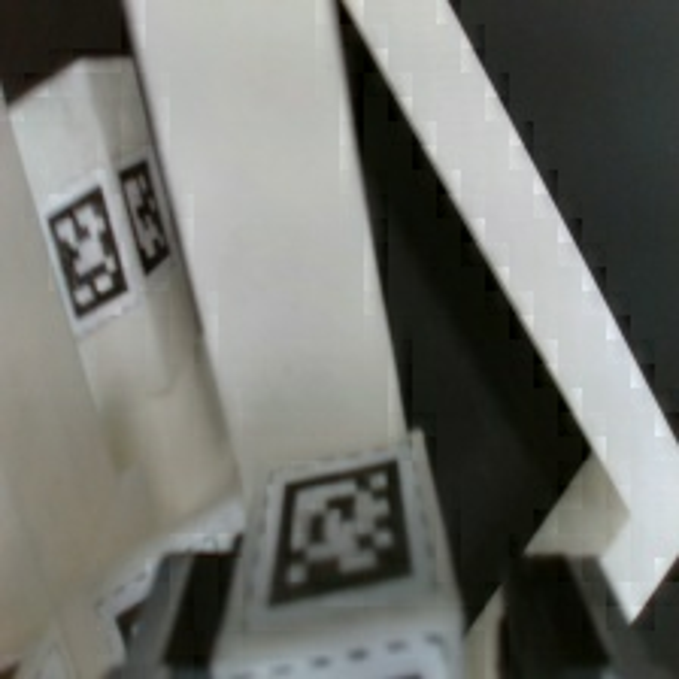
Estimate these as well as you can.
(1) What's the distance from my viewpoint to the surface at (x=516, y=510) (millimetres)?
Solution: The surface at (x=516, y=510) has a depth from the camera of 197 mm.
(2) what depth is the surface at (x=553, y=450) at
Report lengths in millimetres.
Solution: The depth of the surface at (x=553, y=450) is 193 mm.
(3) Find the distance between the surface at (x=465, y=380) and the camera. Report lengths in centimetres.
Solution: The surface at (x=465, y=380) is at a depth of 18.9 cm.
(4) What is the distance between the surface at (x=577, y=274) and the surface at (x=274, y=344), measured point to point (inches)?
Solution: In the real scene, the surface at (x=577, y=274) and the surface at (x=274, y=344) are separated by 4.2 in, point to point.
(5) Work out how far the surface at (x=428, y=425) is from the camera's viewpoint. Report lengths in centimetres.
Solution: The estimated depth of the surface at (x=428, y=425) from the camera is 19.2 cm.
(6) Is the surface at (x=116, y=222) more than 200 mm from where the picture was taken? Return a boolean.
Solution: false
